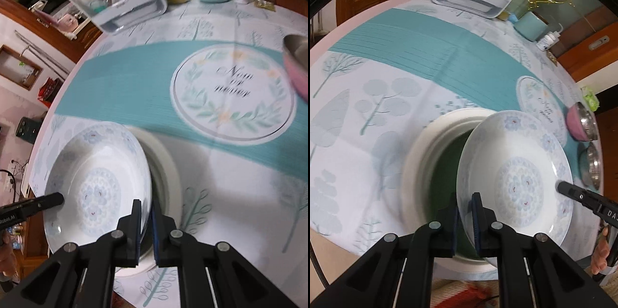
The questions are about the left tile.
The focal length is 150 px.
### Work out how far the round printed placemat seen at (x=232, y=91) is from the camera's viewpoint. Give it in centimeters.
I'd estimate 18.4 cm.

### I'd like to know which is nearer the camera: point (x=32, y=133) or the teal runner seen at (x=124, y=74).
I'd say the teal runner seen at (x=124, y=74).

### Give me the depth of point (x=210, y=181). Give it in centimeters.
Depth: 16.6 cm.

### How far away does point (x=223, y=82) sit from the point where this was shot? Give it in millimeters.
194 mm or so.

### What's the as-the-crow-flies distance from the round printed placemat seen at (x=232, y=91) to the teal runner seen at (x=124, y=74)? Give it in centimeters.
Close to 22.5 cm.

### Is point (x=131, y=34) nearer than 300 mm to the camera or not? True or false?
false

